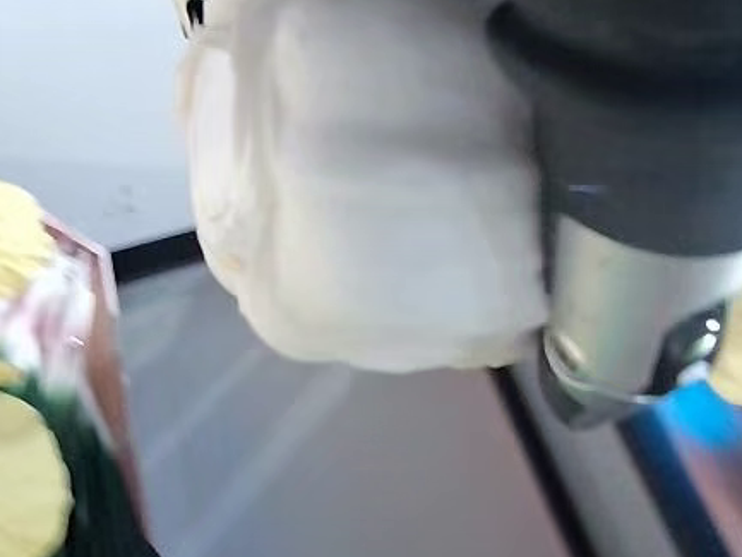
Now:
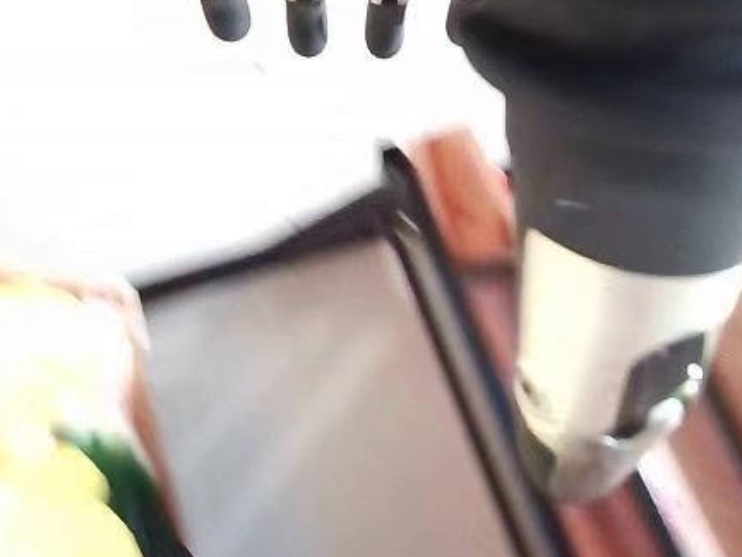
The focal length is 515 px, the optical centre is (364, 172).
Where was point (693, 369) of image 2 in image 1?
on the gripper
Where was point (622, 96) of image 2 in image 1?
on the gripper
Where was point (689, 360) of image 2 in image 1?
on the gripper
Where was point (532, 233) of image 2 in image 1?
on the gripper
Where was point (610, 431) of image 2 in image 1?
on the gripper
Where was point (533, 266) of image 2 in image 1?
on the gripper
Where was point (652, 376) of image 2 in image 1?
on the gripper
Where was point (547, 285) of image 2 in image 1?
on the gripper
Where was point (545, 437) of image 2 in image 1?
on the gripper
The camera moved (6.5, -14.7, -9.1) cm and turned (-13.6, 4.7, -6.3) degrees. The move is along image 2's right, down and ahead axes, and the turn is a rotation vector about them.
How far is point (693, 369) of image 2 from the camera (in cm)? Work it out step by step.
Match in image 1: it moves with the camera, so can't triangulate
Estimated depth ~ 8.8 cm
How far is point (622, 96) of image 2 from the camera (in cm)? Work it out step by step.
Match in image 1: it moves with the camera, so can't triangulate
Estimated depth ~ 6.3 cm
